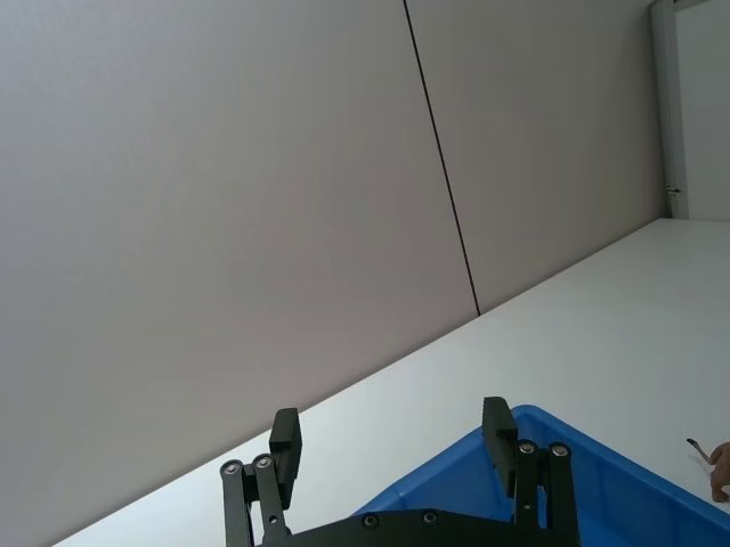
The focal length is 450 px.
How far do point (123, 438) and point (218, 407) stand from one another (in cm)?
9.5

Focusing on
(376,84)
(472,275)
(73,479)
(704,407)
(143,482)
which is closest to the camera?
(704,407)

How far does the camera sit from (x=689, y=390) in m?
0.405

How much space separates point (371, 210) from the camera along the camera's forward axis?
553 millimetres

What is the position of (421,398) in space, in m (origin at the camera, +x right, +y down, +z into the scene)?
(0.061, 0.148, 0.503)

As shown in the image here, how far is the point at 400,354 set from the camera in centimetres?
60.2

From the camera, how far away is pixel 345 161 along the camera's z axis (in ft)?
1.737

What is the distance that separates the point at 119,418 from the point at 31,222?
8.07 inches

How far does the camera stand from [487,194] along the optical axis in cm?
63.1

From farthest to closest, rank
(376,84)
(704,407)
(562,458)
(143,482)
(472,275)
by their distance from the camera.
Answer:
(472,275) → (376,84) → (143,482) → (704,407) → (562,458)

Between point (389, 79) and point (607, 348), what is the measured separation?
40.1 cm

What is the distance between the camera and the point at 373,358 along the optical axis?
1.908 feet

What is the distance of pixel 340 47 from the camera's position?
51.0 cm

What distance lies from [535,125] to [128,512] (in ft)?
2.269

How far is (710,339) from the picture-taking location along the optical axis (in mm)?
463

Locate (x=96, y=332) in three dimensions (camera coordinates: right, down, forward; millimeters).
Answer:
(-260, 63, 429)

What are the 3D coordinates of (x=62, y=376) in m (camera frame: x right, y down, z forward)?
(-0.287, 0.104, 0.420)

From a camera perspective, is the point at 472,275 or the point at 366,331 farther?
the point at 472,275

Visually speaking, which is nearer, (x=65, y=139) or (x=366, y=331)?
(x=65, y=139)

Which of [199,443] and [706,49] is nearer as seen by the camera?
[199,443]

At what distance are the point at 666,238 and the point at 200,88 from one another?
2.367 feet

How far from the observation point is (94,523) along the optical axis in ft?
1.471

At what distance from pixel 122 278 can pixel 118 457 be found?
18.3 centimetres
